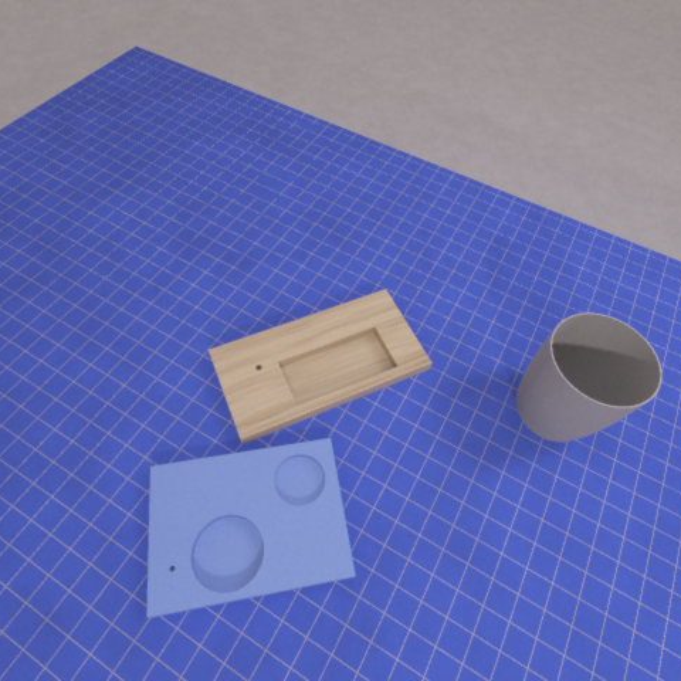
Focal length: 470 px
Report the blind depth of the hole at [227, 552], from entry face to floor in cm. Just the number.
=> 0.9
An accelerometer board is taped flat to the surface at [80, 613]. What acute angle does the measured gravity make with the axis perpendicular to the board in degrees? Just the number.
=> 0
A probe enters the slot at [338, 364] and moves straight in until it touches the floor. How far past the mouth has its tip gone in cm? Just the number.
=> 1.2
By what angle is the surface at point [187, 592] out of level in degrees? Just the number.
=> 0
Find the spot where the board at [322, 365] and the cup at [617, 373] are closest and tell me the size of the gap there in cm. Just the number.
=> 8.1
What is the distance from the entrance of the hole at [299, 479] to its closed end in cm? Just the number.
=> 0.6
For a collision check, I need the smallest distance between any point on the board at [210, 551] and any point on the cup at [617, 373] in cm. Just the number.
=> 17.3
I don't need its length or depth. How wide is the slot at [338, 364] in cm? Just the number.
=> 4.8
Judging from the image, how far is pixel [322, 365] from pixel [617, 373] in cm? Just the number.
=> 25.9
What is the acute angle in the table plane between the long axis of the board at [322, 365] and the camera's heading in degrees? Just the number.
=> 61
